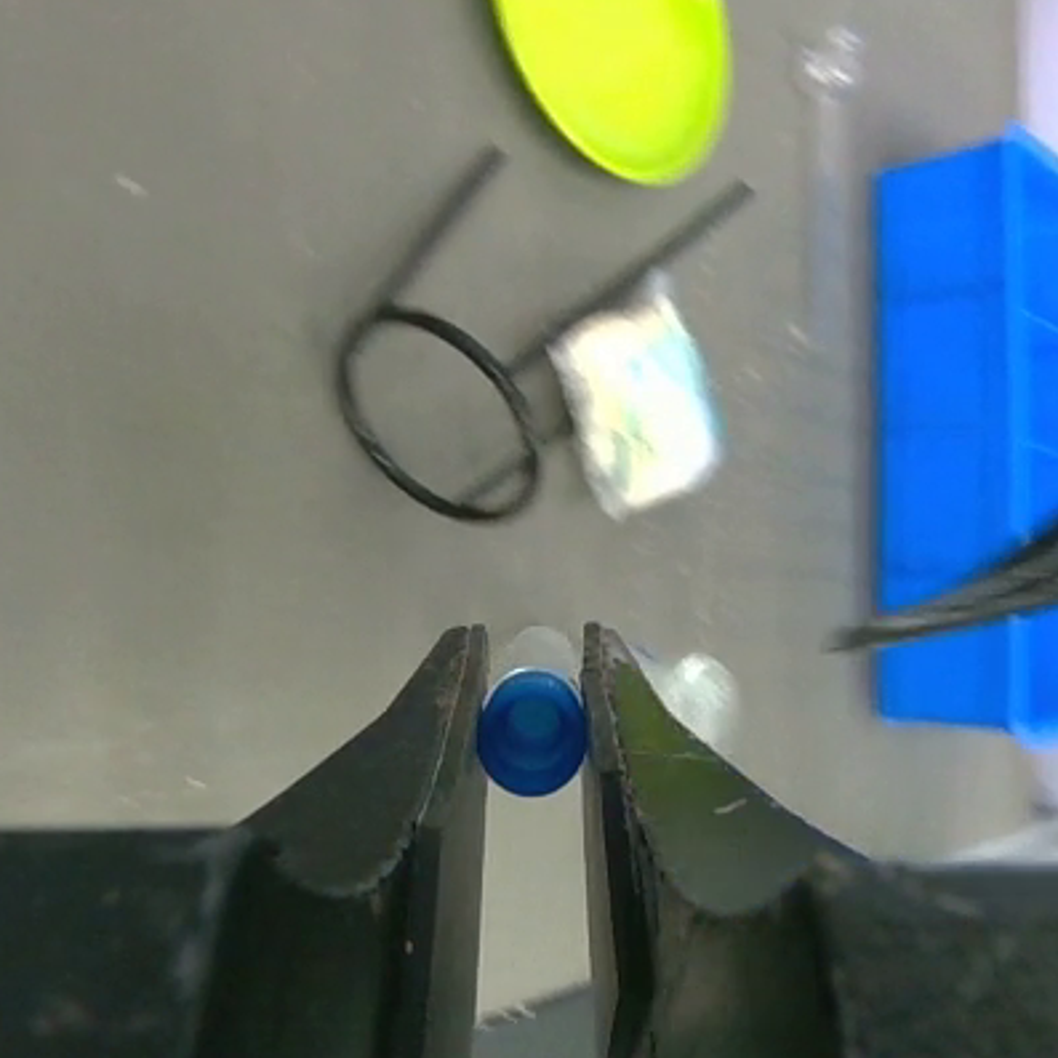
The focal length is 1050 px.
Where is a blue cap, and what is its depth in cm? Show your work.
Location: (534, 718)
Edges: (531, 672), (531, 795)
Size in the image = 795 - 672 = 123 px
True size: about 1.4 cm
Depth = focal length * true size / size in the image = 1050 * 1.4 / 123 = 12.0 cm
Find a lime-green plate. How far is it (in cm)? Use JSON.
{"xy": [611, 14], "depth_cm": 46.2}
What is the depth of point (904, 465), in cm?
61.4
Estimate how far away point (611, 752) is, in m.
0.10
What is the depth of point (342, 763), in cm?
9.5
